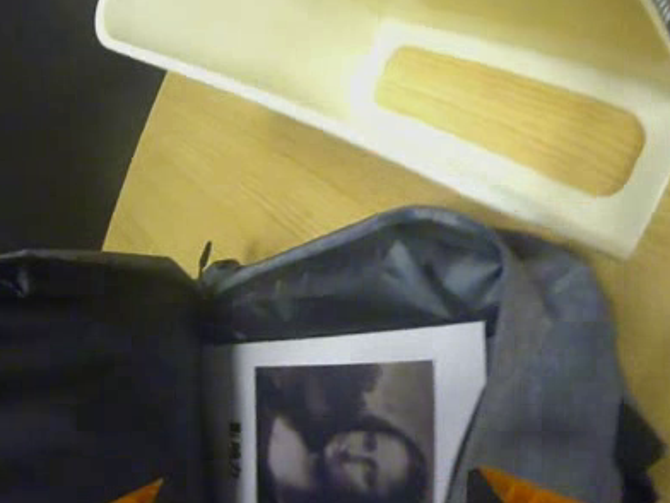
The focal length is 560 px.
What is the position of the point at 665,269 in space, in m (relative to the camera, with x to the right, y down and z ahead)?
(0.169, 0.009, 0.241)

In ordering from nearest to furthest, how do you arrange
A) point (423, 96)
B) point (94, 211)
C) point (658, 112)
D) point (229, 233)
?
point (658, 112), point (423, 96), point (229, 233), point (94, 211)

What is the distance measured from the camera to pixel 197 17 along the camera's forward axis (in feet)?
0.940

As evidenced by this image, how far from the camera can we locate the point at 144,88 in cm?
58.8

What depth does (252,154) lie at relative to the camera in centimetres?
47.4

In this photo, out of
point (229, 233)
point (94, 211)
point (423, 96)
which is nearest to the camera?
point (423, 96)

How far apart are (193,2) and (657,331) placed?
32.4 centimetres

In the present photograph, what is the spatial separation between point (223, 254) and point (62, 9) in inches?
13.57

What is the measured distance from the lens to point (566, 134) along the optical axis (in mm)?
278

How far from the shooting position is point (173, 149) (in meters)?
0.566

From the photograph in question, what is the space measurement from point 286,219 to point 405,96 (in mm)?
151

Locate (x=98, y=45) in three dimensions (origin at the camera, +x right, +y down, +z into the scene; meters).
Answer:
(-0.254, -0.259, 0.518)

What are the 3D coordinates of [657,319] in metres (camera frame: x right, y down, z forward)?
(0.165, 0.037, 0.241)

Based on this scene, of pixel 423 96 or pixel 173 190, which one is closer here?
pixel 423 96

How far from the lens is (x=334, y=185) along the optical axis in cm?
40.6

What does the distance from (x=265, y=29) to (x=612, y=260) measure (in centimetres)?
25.1

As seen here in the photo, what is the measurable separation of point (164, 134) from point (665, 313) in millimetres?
532

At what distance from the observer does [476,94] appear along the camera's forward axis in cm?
31.4

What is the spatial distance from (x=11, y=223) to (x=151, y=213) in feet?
0.570

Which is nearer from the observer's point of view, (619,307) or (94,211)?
(619,307)

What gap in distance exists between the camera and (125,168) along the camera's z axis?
0.629m

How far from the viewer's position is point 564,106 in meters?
0.278

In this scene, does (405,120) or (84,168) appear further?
(84,168)
